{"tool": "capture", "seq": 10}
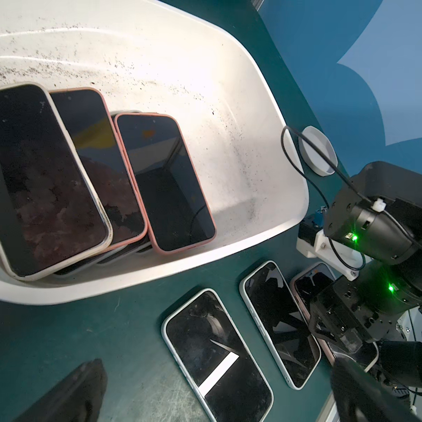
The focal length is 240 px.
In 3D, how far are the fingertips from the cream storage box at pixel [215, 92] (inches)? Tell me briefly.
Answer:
14.8 inches.
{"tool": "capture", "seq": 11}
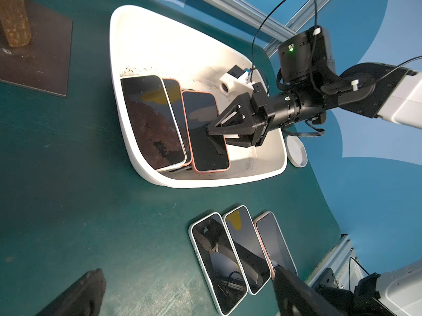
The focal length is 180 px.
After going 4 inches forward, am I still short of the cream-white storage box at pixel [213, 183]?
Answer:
yes
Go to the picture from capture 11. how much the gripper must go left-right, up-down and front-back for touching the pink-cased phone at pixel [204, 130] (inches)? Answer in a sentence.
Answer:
The move is 1.0 inches to the right, 0.1 inches up and 10.1 inches forward.
